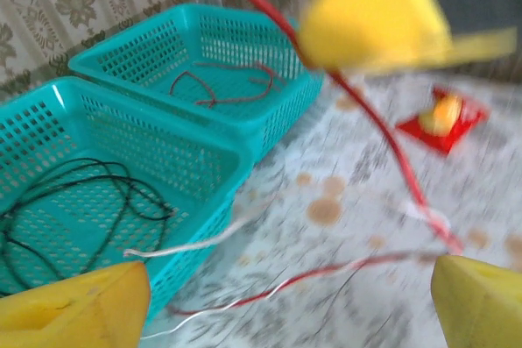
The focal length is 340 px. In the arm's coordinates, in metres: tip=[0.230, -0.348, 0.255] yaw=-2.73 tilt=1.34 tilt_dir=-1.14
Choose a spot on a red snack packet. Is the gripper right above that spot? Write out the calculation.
Red snack packet: at (474, 113)
Where the gripper would land: below the image
Offset right in the image ≈ 0.235 m
Offset up in the image ≈ 0.326 m
Image right, in the arm's axes = (cos(yaw), sin(yaw)) = (cos(-2.73), sin(-2.73)) = (-0.916, -0.400)
Image up, in the arm's axes = (-sin(yaw), cos(yaw)) = (0.400, -0.916)
Move = offset right × image right + offset up × image up = 0.235 × (-0.916, -0.400) + 0.326 × (0.400, -0.916) = (-0.085, -0.393) m
Target = tip + move = (0.230, -0.348) + (-0.085, -0.393) = (0.145, -0.741) m
Length of the move = √((-0.085)² + (-0.393)²) = 0.402 m
Lined up (within 0.02 m)? 0.402 ≥ 0.02, so no
